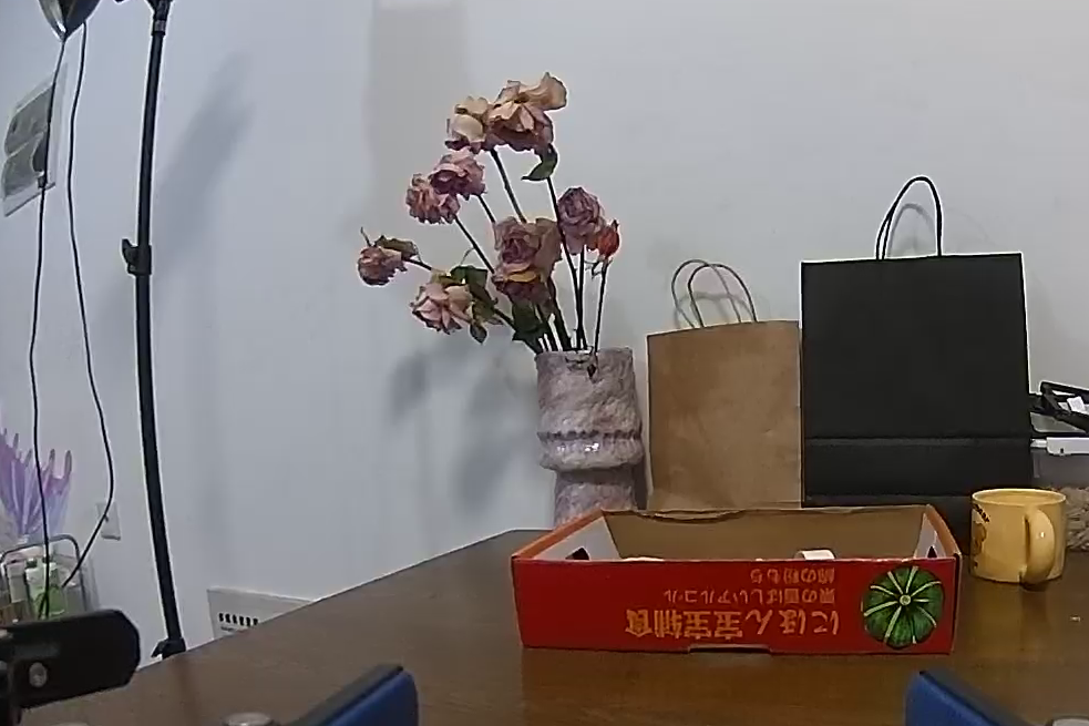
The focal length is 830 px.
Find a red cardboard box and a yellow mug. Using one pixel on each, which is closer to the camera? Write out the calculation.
Red cardboard box: pixel (616, 580), depth: about 58.7 cm
Yellow mug: pixel (1016, 530), depth: about 70.4 cm
Comparison: 58.7 < 70.4
Answer: red cardboard box
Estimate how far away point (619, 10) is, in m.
1.02
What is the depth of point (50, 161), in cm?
157.1
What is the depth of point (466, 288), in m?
0.96
